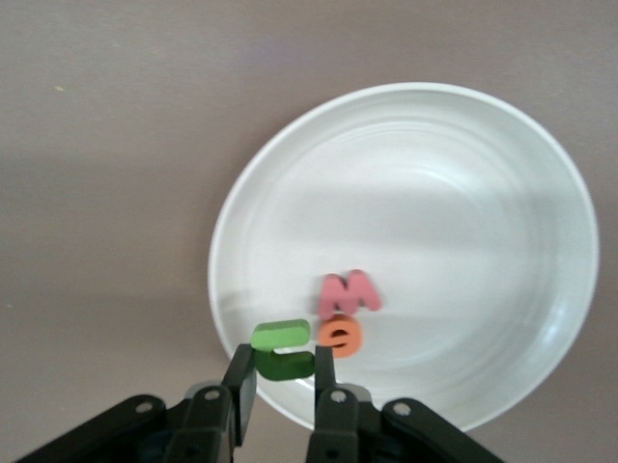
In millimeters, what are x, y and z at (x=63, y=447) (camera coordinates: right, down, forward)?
(-63, 55, 95)

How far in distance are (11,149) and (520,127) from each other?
0.256 metres

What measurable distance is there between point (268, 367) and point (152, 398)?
1.77 inches

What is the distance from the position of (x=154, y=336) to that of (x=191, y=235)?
0.068m

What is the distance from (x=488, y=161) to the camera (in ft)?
0.622

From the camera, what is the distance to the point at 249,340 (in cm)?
20.7

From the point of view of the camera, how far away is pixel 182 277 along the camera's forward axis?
8.43 inches

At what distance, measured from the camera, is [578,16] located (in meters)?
0.182

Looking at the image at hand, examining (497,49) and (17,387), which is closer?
(497,49)

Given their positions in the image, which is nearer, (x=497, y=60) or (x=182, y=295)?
(x=497, y=60)

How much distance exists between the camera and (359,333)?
0.706 feet

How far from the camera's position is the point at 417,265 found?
0.689 feet

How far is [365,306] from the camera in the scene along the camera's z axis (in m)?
0.215

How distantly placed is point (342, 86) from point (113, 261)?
15.9 centimetres

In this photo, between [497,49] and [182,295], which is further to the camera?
[182,295]

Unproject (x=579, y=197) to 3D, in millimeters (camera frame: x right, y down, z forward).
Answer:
(131, -17, 180)

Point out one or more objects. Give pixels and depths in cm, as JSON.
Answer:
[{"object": "beige plate", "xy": [463, 193], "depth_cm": 19.9}]

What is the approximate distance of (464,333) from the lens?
221 mm
